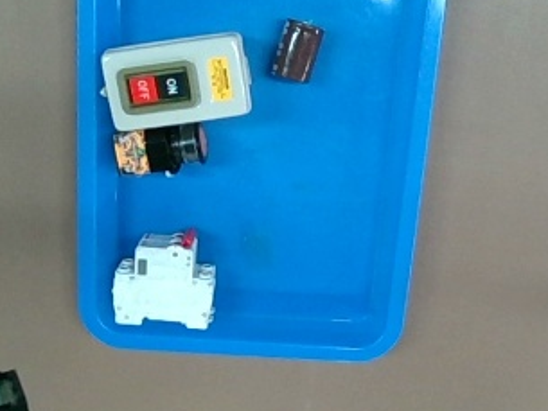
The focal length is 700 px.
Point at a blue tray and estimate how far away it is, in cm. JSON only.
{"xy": [302, 201], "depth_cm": 57.0}
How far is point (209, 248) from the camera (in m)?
0.58
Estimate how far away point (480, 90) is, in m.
0.55
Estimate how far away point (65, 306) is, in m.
0.59
